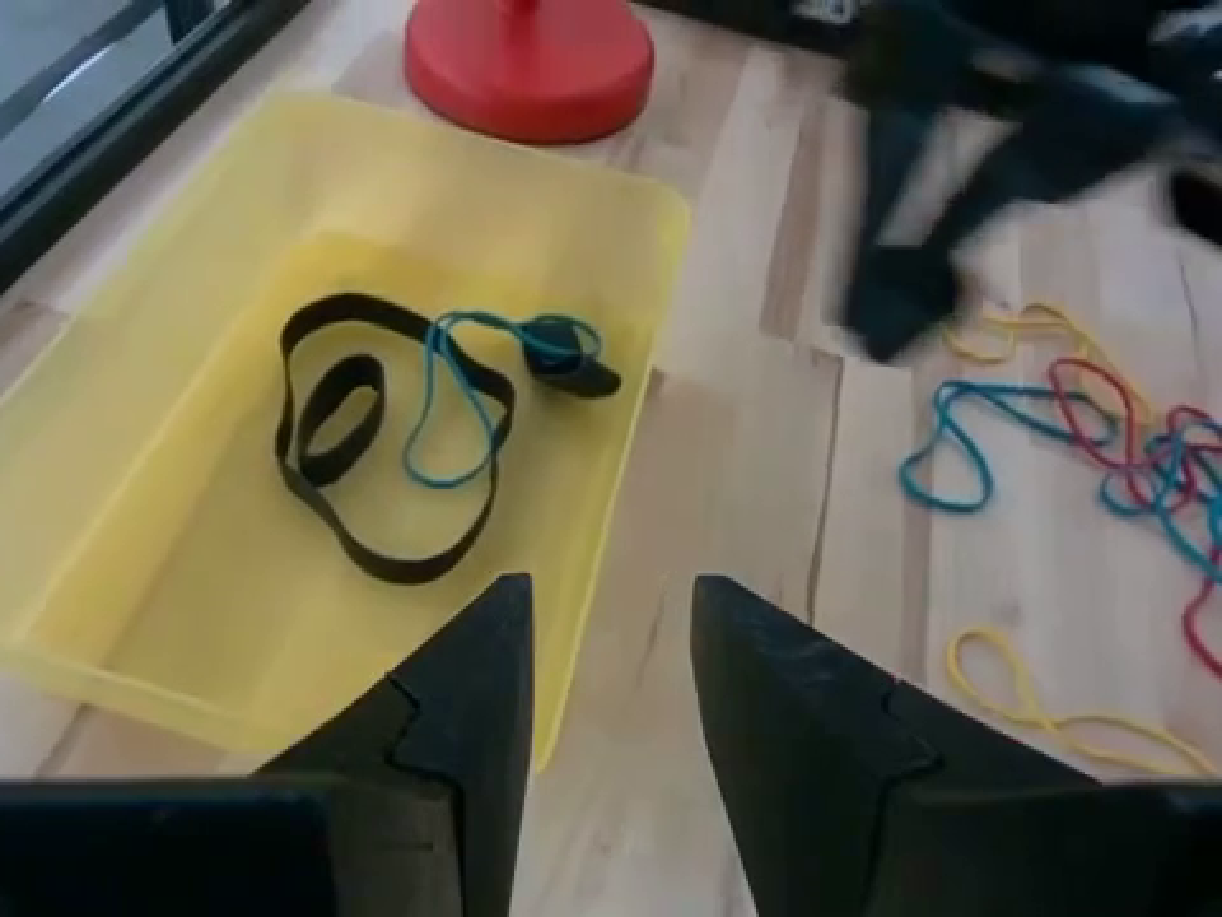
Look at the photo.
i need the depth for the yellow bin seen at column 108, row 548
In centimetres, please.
29.0 centimetres
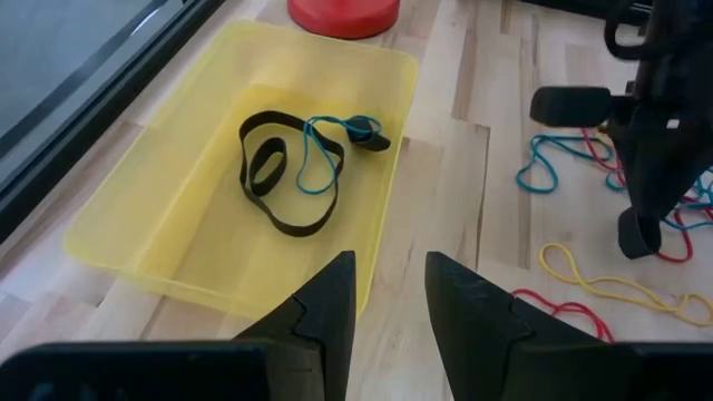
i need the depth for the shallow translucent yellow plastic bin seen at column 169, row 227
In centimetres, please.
29.1 centimetres
